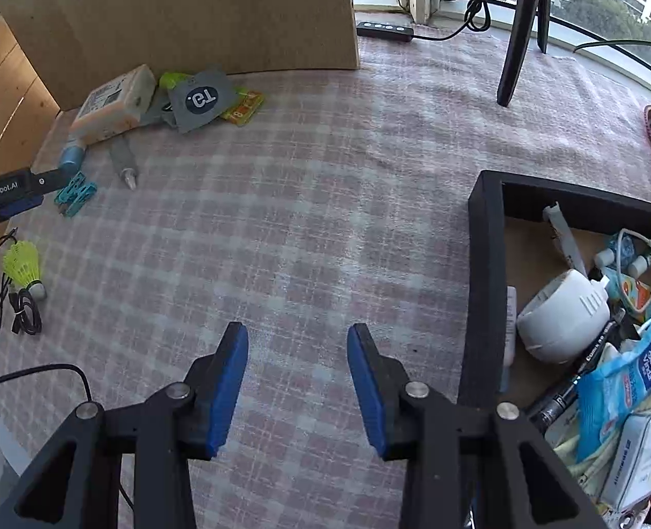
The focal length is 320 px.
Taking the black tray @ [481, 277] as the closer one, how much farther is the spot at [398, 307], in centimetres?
3.1 centimeters
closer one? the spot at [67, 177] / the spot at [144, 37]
The spot at [67, 177]
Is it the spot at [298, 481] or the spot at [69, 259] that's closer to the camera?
The spot at [298, 481]
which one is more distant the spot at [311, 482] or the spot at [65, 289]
The spot at [65, 289]
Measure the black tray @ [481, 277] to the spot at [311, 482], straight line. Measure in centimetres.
18.4 centimeters
